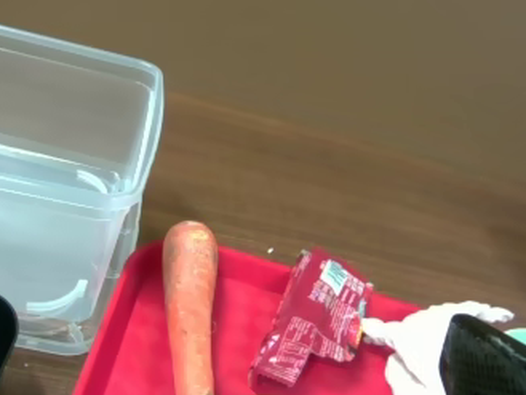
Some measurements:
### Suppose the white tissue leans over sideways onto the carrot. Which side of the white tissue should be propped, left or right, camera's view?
Left.

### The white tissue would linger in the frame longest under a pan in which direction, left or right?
Right.

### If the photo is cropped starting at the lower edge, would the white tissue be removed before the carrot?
Yes.

